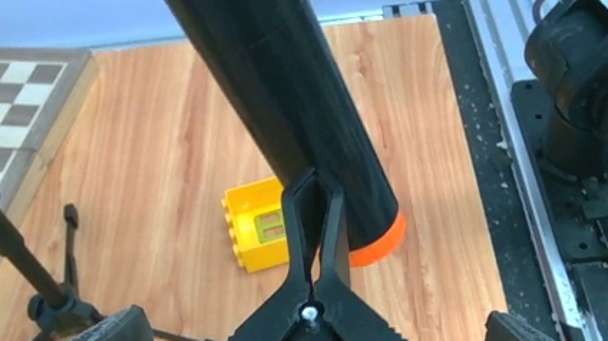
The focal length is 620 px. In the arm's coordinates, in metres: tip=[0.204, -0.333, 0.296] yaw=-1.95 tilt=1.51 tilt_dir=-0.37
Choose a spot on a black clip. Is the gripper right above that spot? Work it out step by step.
Black clip: pixel (314, 334)
Going straight down, the gripper lands at: (313, 323)
Offset right in the image ≈ 0.002 m
Offset up in the image ≈ -0.007 m
Image right, in the arm's axes = (cos(yaw), sin(yaw)) = (cos(-1.95), sin(-1.95)) = (-0.370, -0.929)
Image up, in the arm's axes = (-sin(yaw), cos(yaw)) = (0.929, -0.370)
Move = offset right × image right + offset up × image up = 0.002 × (-0.370, -0.929) + (-0.007) × (0.929, -0.370) = (-0.007, 0.001) m
Target = tip + move = (0.204, -0.333) + (-0.007, 0.001) = (0.197, -0.332) m
Distance to move = √((-0.007)² + 0.001²) = 0.007 m
Lined up (within 0.02 m)? 0.007 < 0.02, so yes
